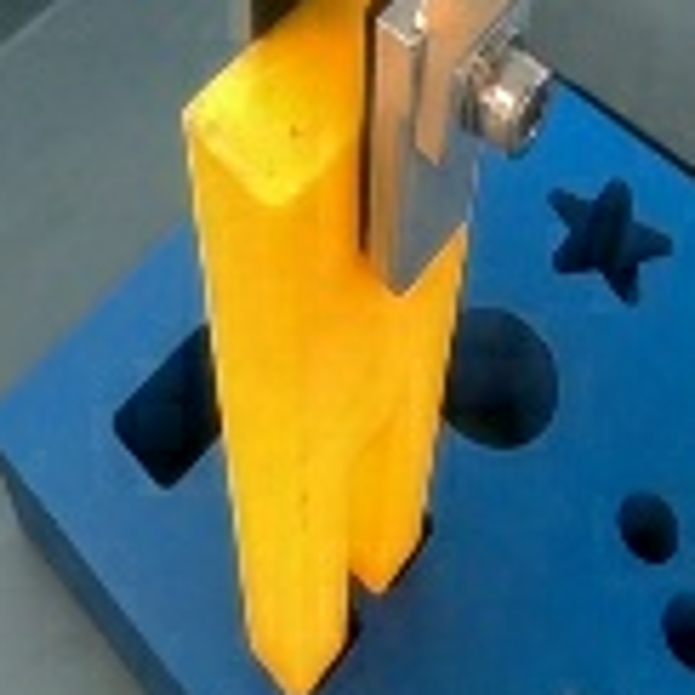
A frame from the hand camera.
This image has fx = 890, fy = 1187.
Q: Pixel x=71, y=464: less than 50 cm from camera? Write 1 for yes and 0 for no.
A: 1
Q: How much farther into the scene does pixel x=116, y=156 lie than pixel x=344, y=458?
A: approximately 21.5 cm
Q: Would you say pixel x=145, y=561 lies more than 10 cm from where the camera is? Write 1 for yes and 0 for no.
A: 1
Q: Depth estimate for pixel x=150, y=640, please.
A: approximately 24.5 cm
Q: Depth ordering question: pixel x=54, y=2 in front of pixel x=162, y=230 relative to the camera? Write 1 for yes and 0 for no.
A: 0
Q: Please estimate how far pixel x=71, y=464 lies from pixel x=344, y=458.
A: approximately 12.0 cm
